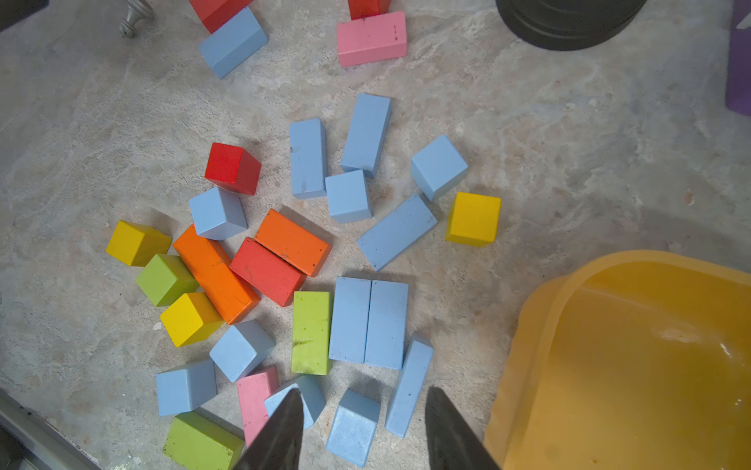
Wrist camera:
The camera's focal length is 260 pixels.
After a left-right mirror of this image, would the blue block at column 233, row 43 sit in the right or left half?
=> Right
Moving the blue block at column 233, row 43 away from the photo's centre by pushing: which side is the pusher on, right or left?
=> Right
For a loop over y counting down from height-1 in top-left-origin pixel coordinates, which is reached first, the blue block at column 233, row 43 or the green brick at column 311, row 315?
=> The green brick
